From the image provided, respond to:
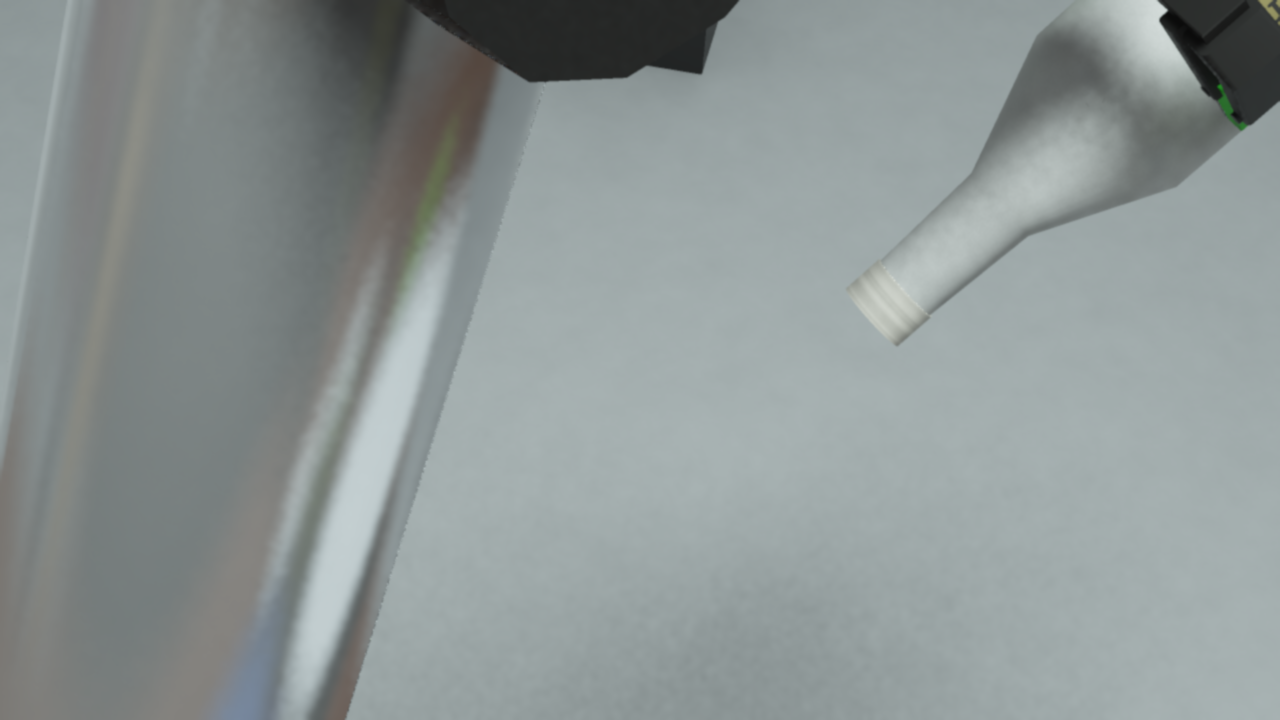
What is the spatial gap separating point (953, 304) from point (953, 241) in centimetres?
136.5

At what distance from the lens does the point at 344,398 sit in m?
0.264

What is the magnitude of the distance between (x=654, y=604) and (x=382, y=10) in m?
1.434

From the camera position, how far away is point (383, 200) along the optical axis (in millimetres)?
246

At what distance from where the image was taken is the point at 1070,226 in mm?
2062

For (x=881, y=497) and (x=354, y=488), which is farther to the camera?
(x=881, y=497)

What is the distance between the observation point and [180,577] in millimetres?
274

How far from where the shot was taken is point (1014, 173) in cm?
60.1

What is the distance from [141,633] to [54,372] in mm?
47

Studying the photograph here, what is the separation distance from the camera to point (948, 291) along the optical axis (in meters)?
0.621

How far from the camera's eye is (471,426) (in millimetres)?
1783

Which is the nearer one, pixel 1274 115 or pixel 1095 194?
pixel 1095 194

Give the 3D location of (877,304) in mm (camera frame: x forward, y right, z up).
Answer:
(621, 89, 21)

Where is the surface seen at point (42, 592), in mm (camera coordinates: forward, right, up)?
(281, -101, -39)

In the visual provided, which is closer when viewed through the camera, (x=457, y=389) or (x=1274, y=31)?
(x=1274, y=31)

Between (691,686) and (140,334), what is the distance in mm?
1358

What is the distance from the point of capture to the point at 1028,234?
24.27 inches

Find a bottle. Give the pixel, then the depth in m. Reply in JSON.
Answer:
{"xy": [1057, 154], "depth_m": 0.590}
